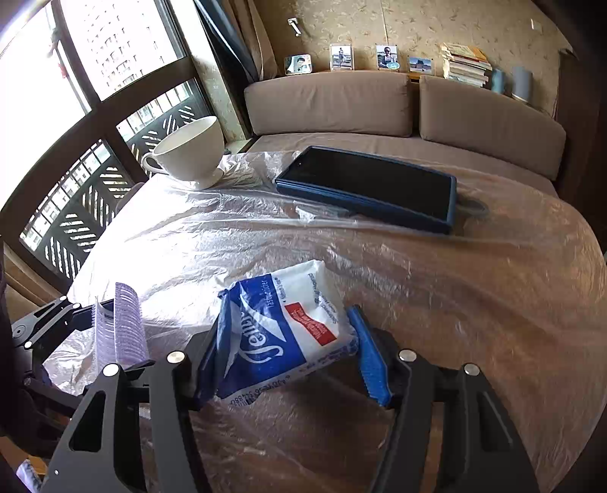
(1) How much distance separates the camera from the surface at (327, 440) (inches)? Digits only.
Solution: 3.8
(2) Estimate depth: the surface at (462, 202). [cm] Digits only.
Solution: 16.3
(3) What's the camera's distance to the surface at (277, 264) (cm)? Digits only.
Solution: 17.1
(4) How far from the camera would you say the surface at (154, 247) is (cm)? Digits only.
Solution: 22.3
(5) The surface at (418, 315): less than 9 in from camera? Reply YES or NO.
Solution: YES
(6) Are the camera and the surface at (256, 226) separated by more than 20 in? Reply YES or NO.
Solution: NO
